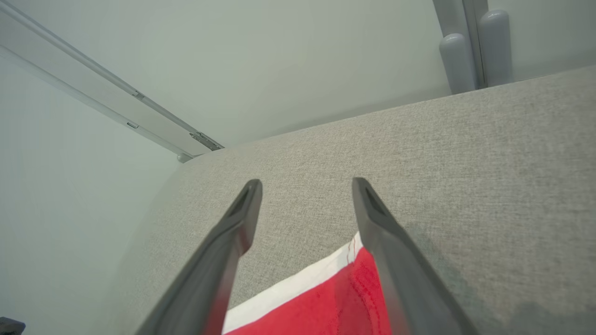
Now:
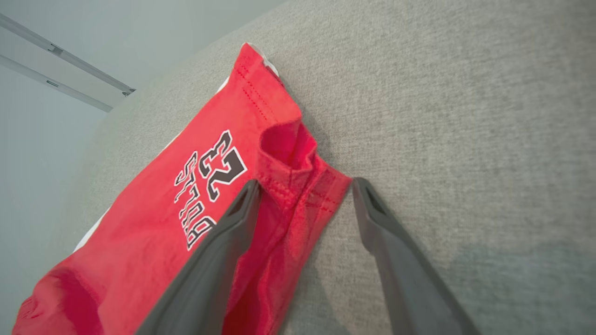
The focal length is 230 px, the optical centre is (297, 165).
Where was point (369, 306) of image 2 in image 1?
out of view
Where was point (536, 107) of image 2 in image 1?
out of view
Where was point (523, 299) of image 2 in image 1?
out of view
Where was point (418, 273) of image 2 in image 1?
on the gripper
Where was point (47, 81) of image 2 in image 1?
[128, 124]
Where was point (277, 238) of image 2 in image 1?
out of view
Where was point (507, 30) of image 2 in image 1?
out of view
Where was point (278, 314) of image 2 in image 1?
out of view
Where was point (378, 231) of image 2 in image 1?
on the gripper
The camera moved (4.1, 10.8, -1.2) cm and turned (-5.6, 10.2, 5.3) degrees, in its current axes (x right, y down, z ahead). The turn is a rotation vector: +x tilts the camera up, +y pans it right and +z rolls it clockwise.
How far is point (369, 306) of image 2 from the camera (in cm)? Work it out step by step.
Match in image 1: out of view, so can't triangulate
Depth: about 8.1 cm
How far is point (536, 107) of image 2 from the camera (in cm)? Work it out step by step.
Match in image 1: out of view, so can't triangulate
Depth: about 7.5 cm
